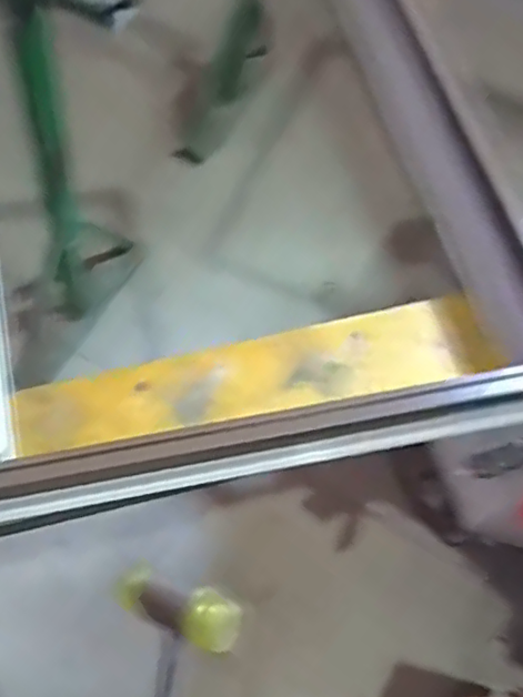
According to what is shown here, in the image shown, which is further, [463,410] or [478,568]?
[478,568]

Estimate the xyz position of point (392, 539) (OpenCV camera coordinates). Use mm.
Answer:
(297, 441, 1504)

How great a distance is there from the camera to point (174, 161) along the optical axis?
1.953 m

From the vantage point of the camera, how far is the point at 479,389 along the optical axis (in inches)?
22.16

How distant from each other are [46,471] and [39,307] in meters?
1.143

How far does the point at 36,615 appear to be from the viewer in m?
1.275

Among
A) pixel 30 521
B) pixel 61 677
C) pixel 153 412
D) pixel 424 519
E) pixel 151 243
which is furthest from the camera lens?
pixel 151 243

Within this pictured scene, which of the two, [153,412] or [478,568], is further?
[478,568]

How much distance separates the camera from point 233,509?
58.11 inches

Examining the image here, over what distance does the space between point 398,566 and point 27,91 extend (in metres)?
1.211

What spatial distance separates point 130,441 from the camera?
1.603ft

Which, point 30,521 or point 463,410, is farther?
point 463,410

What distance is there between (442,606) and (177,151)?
55.07 inches

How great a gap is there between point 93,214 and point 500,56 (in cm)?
110.9

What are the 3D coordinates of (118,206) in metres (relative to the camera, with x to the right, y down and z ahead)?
(-0.407, -0.392, 1.873)

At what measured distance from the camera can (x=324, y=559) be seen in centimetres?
149.6

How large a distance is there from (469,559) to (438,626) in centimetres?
16.3

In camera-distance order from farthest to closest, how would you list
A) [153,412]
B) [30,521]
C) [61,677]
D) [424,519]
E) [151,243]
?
[151,243]
[424,519]
[61,677]
[153,412]
[30,521]

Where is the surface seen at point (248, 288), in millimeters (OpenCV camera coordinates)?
(-41, -158, 1835)

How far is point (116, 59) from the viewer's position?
5.844ft

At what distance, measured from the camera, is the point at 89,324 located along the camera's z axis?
161.8cm

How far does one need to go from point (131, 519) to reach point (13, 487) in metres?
0.924

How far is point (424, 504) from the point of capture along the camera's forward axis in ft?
4.957
